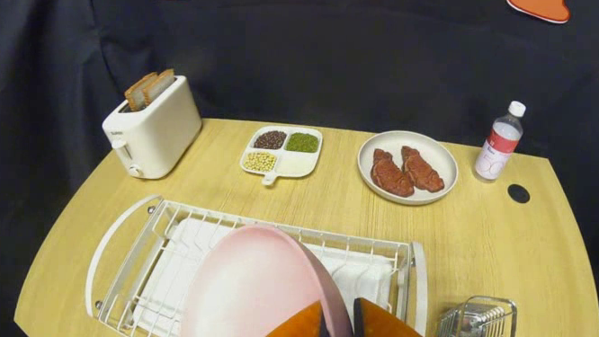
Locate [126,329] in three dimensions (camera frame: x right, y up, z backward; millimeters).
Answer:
(-266, -258, -311)

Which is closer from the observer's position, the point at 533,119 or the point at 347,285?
the point at 347,285

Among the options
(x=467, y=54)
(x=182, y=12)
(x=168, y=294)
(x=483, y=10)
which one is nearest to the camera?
(x=168, y=294)

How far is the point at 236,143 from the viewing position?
615mm

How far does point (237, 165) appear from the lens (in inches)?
22.07

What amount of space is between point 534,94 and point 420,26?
1.016 ft

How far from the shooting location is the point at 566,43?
35.8 centimetres

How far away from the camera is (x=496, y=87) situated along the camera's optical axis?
50.5cm

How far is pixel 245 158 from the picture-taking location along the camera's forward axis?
55.9 cm

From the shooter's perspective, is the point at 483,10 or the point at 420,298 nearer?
the point at 420,298

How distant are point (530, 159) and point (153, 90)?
819mm

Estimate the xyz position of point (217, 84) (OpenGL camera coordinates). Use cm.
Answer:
(-21.8, 25.0, -71.8)

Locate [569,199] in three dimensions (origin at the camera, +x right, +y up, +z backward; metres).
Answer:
(0.819, -0.099, -0.614)

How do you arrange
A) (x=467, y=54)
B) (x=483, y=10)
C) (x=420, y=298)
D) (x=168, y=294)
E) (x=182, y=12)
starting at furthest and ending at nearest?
(x=182, y=12), (x=467, y=54), (x=483, y=10), (x=168, y=294), (x=420, y=298)

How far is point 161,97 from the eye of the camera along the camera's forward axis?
499 millimetres

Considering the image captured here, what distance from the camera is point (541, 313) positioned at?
272 mm

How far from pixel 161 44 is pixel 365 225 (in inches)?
28.17

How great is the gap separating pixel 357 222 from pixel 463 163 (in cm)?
28.3

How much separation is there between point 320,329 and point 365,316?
2.3 centimetres

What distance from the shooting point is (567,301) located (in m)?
0.271

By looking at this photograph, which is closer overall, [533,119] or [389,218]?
[389,218]

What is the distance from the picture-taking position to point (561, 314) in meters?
0.258

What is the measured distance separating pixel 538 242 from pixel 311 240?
393 mm
